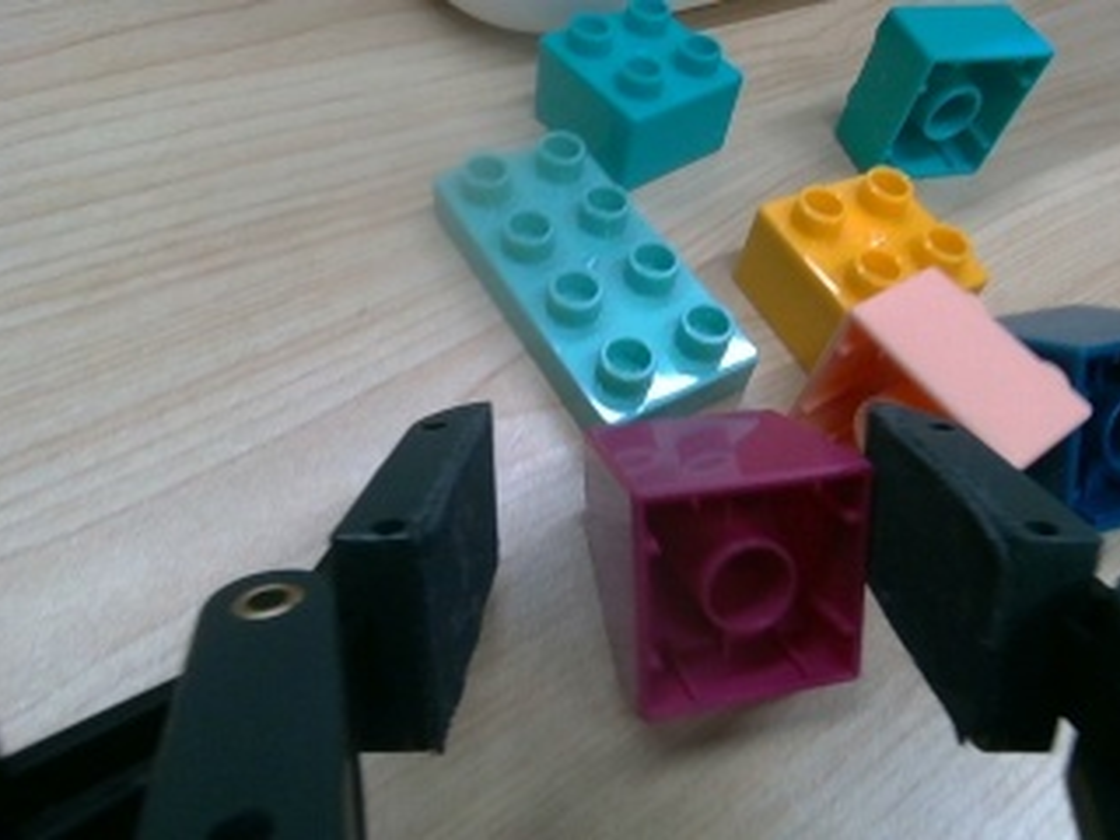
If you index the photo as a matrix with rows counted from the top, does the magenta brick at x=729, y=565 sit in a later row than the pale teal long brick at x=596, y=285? Yes.
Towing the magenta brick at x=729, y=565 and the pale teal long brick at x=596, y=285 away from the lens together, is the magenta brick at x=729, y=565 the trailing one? Yes.
